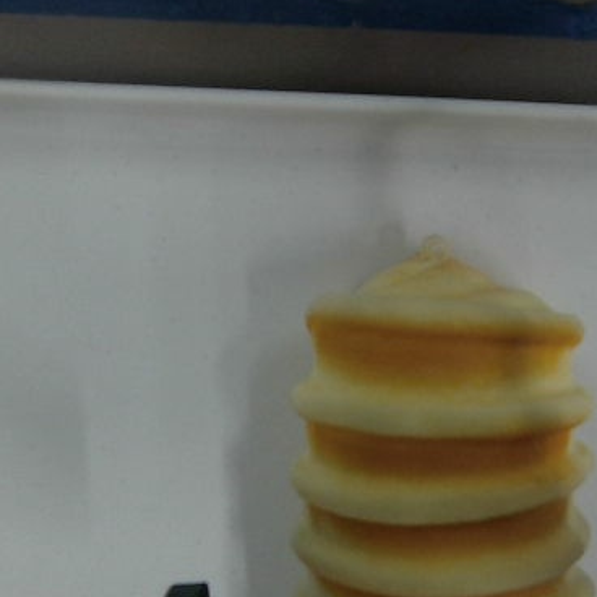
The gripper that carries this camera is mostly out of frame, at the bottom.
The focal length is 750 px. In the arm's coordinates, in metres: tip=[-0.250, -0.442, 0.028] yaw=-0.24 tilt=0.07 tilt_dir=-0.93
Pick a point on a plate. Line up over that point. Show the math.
Plate: pixel (93, 263)
Going straight down, the gripper lands at: (435, 596)
Offset right in the image ~ -0.075 m
Offset up in the image ~ 0.070 m
Image right, in the arm's axes = (cos(yaw), sin(yaw)) = (cos(-0.24), sin(-0.24)) = (0.971, -0.238)
Image up, in the arm's axes = (-sin(yaw), cos(yaw)) = (0.238, 0.971)
Move = offset right * image right + offset up * image up = -0.075 * (0.971, -0.238) + 0.070 * (0.238, 0.971) = (-0.056, 0.086) m
Goal = tip + move = (-0.250, -0.442) + (-0.056, 0.086) = (-0.306, -0.356) m
Length of the move = sqrt((-0.056)**2 + 0.086**2) = 0.103 m
Lined up before the move (within 0.02 m)? 0.103 >= 0.02, so no
